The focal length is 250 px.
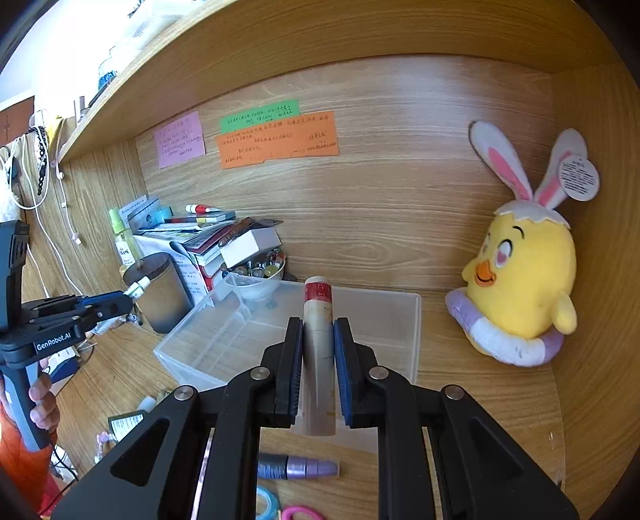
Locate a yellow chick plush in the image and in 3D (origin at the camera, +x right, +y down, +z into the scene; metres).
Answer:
(524, 280), at (0.194, 0.014, 0.168)

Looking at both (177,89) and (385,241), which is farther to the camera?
(385,241)

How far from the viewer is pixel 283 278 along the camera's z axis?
43.8 cm

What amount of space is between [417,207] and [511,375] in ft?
0.844

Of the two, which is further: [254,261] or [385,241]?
[254,261]

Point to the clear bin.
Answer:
(265, 327)

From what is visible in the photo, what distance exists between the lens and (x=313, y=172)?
346 millimetres

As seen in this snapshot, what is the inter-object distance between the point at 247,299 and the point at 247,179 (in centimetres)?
19.8

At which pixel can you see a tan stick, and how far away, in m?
[318,340], 0.111 m

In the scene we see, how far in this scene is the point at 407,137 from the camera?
0.273 meters

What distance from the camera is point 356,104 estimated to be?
270 millimetres

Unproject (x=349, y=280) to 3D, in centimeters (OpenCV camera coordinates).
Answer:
(5.8, 2.4, 41.4)

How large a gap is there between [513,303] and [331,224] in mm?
277

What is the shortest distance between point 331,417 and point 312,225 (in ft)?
1.067

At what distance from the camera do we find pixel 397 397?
0.204ft

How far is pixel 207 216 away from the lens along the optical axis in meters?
0.394

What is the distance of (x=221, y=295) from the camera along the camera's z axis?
32.6cm

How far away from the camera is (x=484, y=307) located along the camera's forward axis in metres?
0.207

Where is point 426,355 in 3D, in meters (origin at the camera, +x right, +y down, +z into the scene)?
(0.137, 0.109, 0.268)

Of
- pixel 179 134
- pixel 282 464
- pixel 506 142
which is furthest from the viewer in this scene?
pixel 179 134
